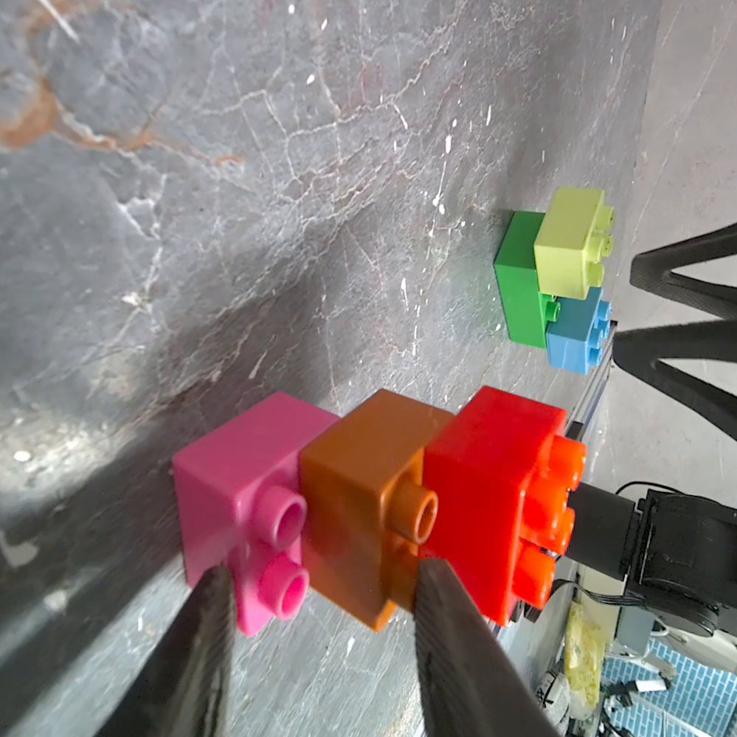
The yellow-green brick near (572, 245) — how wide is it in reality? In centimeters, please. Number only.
3.3

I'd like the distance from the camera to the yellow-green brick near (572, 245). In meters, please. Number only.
0.201

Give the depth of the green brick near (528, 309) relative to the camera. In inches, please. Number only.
9.5

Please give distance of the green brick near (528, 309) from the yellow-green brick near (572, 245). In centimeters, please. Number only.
4.7

